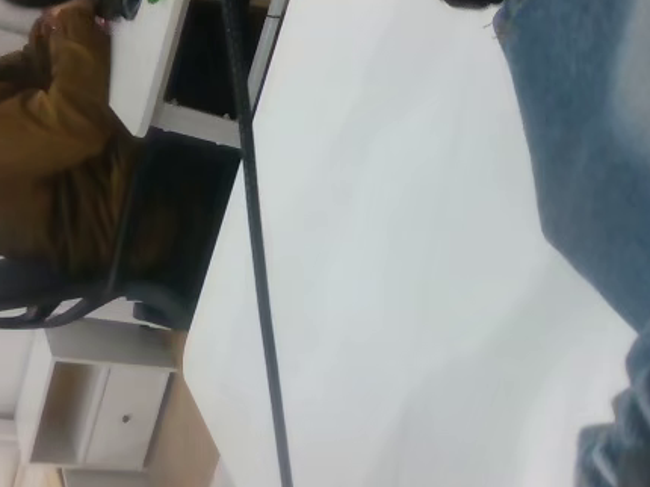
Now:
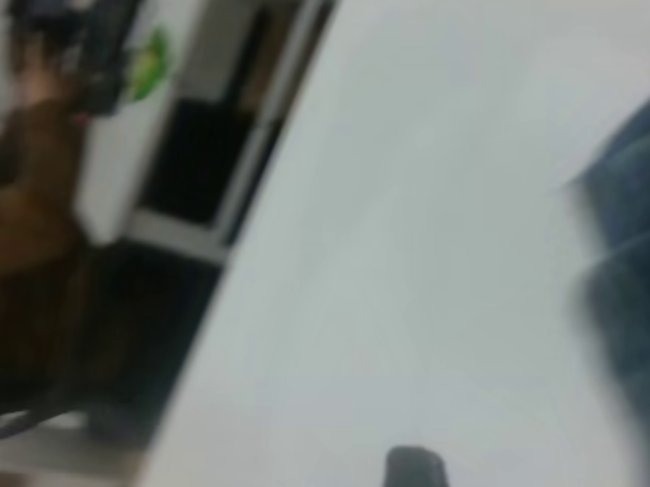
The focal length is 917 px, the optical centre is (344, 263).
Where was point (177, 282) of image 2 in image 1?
[206, 170]
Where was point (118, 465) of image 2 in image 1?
[169, 352]
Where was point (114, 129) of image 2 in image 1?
[134, 30]
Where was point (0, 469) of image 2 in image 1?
[64, 360]
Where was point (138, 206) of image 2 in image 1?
[163, 101]
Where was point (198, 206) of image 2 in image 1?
[218, 97]
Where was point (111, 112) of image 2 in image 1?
[130, 15]
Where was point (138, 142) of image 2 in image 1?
[158, 40]
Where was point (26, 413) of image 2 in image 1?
[83, 300]
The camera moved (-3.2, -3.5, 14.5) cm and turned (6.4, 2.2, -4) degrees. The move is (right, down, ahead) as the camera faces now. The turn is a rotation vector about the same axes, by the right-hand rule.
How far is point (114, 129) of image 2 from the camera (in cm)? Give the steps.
Match in image 1: (134, 30)
Lens distortion: small
Corrected for the turn = (134, 30) rotated by (-6.4, -2.2, 4) degrees = (115, 120)
Parallax in y = 120 - 129 = -9 px, too small to triangulate
Depth: about 156.1 cm
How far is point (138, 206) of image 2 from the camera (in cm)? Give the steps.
Match in image 1: (163, 101)
Lens distortion: small
Corrected for the turn = (163, 101) rotated by (-6.4, -2.2, 4) degrees = (137, 191)
Parallax in y = 191 - 206 = -15 px
Pixels from centre = 191 - 263 = -72 px
Depth = (focal length * move down - pixels from centre * move ahead) / parallax = (917 * (-3.5) - (-72) * 14.5) / (-15) = (-3209.5 - (-1044)) / (-15) = -2165.5 / (-15) = 144.4 cm
